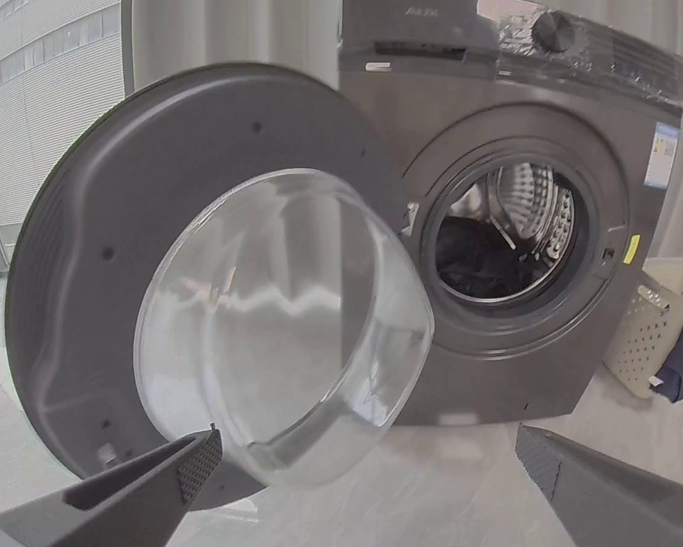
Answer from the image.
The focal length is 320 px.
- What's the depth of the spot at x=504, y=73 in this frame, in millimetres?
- 348 millimetres
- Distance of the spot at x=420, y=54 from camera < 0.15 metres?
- nope
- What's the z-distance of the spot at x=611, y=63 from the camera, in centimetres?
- 30.8 centimetres
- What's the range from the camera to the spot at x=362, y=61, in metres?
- 0.368 metres
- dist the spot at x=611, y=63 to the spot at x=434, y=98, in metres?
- 0.284 metres
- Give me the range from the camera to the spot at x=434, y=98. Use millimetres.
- 379 millimetres
